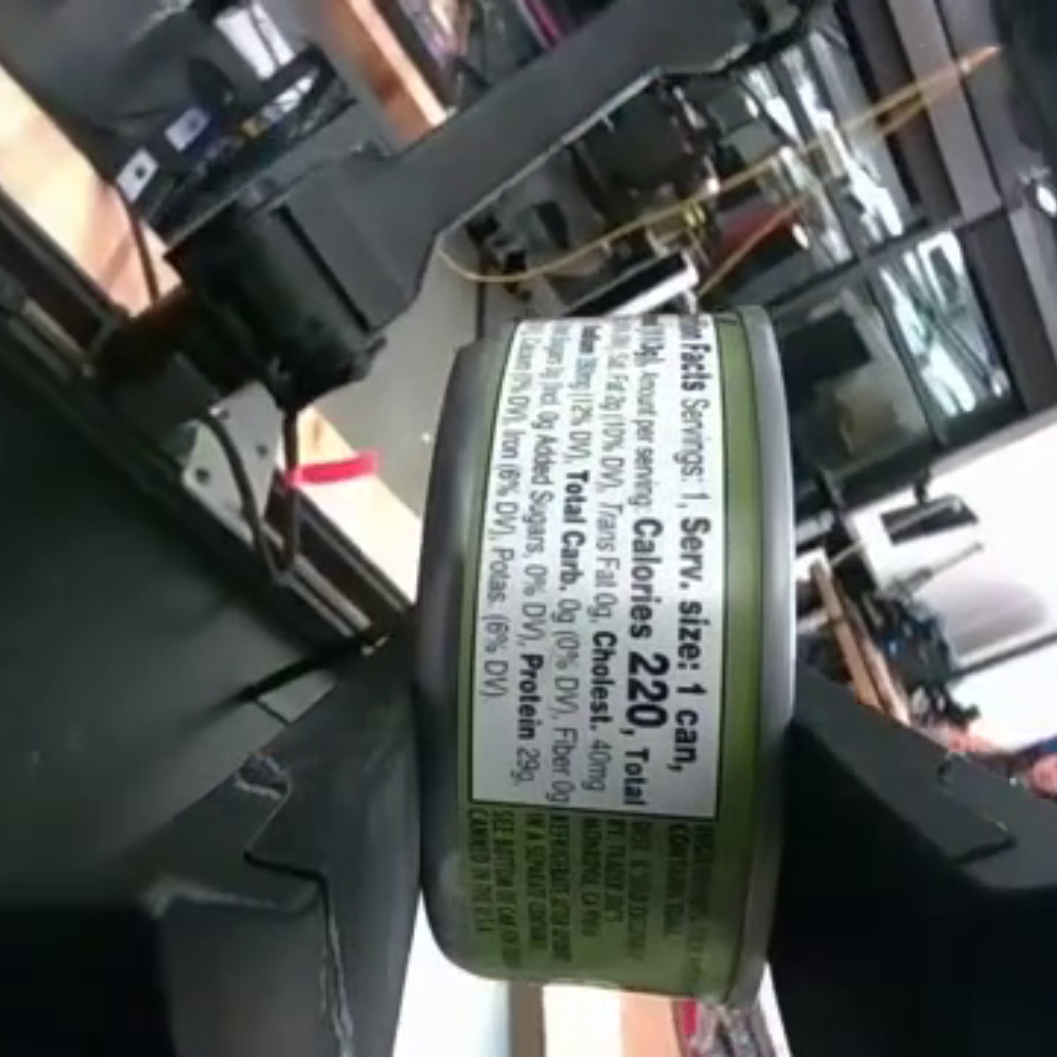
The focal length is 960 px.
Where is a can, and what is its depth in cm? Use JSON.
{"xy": [603, 688], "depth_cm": 8.5}
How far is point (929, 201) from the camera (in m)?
4.20
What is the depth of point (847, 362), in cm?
450.1
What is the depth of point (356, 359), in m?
0.41
